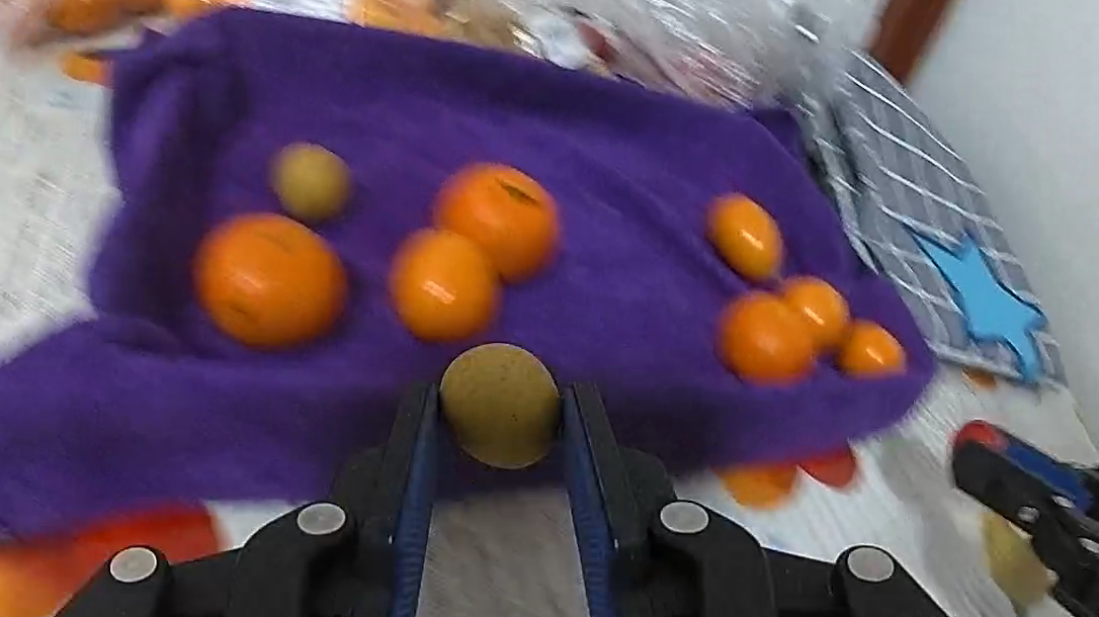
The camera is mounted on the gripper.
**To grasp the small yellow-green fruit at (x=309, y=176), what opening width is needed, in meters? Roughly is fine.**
It measures about 0.03 meters.

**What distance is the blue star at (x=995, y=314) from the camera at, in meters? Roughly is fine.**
It's about 0.34 meters away.

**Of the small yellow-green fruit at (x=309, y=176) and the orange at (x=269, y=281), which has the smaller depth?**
I'd say the orange.

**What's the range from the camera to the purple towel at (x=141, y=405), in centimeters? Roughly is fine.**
Roughly 12 centimeters from the viewpoint.

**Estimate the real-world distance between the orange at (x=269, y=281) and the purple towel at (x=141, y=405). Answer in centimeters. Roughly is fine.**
Approximately 5 centimeters.

